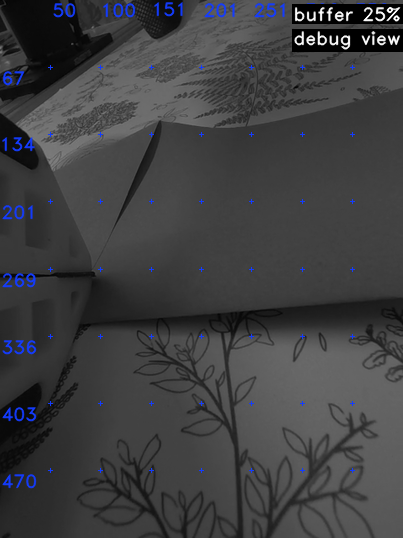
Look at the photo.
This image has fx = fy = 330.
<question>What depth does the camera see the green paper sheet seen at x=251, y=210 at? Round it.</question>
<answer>Roughly 9 cm</answer>
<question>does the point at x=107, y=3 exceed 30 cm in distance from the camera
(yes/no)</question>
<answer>Yes</answer>
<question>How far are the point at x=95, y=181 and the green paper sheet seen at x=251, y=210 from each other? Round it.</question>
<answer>Roughly 7 cm</answer>
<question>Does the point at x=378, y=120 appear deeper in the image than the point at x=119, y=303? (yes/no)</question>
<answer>Yes</answer>
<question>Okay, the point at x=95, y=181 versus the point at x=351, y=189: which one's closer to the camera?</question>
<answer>The point at x=351, y=189</answer>
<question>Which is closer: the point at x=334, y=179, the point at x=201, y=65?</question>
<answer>The point at x=334, y=179</answer>
